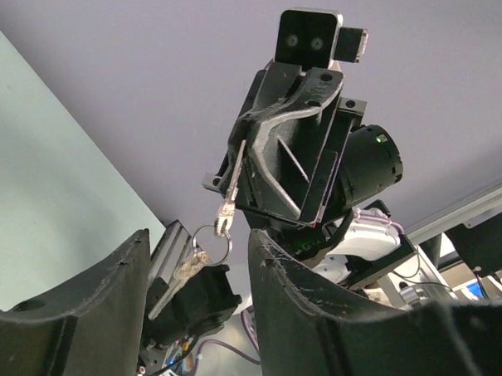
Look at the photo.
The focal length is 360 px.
Is the key at (186, 270) less than 0.2 metres from where the fingers end? No
